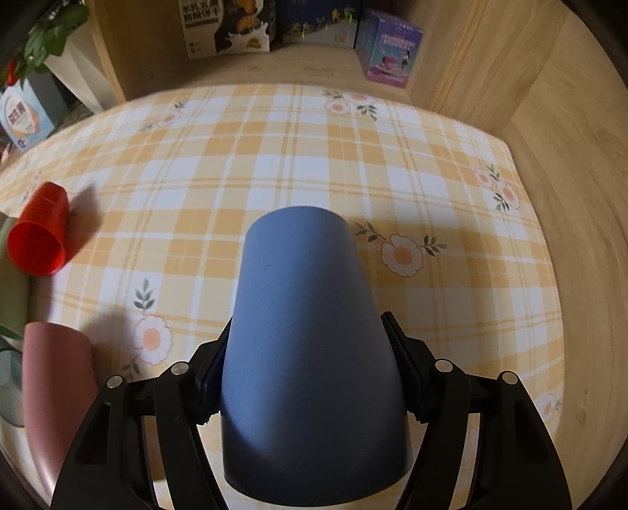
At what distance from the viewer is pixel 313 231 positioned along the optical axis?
3.65 inches

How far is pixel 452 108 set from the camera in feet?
0.75

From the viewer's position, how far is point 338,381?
6.1 centimetres

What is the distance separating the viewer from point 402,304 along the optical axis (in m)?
0.14

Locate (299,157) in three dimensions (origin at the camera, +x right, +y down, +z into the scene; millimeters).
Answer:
(-8, -82, 182)

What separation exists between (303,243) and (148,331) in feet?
0.38

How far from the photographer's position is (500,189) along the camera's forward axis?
197 mm

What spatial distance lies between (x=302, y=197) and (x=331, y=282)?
0.328 ft

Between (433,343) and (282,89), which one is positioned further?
(282,89)

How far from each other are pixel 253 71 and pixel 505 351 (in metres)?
0.47

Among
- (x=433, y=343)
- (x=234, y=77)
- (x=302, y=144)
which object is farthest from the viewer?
(x=234, y=77)

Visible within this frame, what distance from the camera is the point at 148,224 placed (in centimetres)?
15.0

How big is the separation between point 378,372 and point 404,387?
0.01 metres

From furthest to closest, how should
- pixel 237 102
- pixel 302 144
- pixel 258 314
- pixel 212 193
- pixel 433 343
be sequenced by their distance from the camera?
1. pixel 237 102
2. pixel 302 144
3. pixel 212 193
4. pixel 433 343
5. pixel 258 314

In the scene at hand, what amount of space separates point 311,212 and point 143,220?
5.43 inches

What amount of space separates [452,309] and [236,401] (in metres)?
0.14

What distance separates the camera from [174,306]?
0.13 m

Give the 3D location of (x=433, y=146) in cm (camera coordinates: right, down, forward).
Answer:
(12.8, -11.8, 20.7)

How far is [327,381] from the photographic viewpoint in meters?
0.06

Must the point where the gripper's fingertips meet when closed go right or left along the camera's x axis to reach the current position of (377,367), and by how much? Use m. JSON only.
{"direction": "right", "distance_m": 0.020}

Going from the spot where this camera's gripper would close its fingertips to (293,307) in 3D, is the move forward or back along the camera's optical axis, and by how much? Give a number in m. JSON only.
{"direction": "back", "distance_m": 0.055}

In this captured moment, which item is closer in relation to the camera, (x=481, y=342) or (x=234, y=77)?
(x=481, y=342)

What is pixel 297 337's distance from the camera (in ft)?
0.23

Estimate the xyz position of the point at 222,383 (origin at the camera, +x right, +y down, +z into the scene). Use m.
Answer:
(-0.030, 0.042, 0.072)

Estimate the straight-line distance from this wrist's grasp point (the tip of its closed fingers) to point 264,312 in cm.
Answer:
5.8

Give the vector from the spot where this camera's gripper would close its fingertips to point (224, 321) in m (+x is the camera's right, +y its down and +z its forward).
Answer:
(-0.050, -0.001, 0.000)

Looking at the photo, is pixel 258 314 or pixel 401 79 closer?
pixel 258 314
